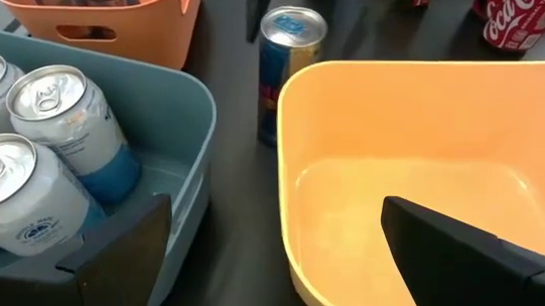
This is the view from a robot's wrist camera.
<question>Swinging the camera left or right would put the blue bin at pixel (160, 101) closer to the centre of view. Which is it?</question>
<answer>left</answer>
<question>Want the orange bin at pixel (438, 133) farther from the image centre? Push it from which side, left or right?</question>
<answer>left</answer>
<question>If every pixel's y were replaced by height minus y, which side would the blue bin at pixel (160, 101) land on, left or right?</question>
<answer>left</answer>
